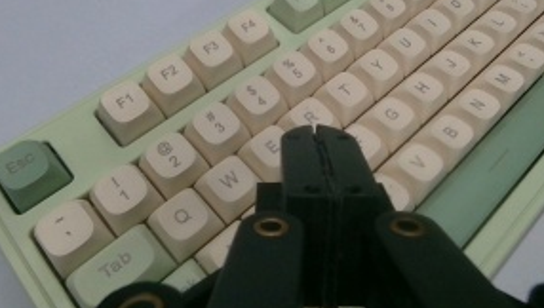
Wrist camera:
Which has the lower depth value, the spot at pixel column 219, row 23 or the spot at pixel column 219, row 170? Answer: The spot at pixel column 219, row 170 is the nearer one.
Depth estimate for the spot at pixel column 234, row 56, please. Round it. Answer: The spot at pixel column 234, row 56 sits about 16cm away.
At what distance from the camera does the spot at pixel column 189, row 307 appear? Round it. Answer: It's roughly 6cm from the lens.
